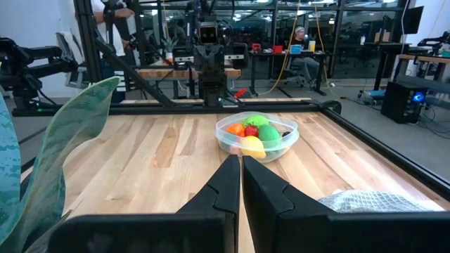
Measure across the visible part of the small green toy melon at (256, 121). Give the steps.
Physical span: about 5.7 cm
Edges: (243, 121), (268, 121)
Span in pixels = 268 - 243 = 25 px
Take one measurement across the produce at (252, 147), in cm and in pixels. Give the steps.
Physical span: about 3.9 cm
Edges: (242, 147), (263, 147)
Span in pixels = 263 - 242 = 21 px
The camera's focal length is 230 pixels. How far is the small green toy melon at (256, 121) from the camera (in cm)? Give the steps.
Distance = focal length * physical span / span in pixels = 230 * 5.7 / 25 = 52.4 cm
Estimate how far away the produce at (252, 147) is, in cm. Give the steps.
Distance = focal length * physical span / span in pixels = 230 * 3.9 / 21 = 42.7 cm
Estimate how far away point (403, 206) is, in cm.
29.7
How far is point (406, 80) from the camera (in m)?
3.104
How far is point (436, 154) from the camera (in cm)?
215.2
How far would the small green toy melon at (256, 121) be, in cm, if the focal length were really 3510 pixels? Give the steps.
Distance = focal length * physical span / span in pixels = 3510 * 5.7 / 25 = 800.3 cm
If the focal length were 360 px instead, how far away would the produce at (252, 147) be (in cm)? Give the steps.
Distance = focal length * physical span / span in pixels = 360 * 3.9 / 21 = 66.9 cm
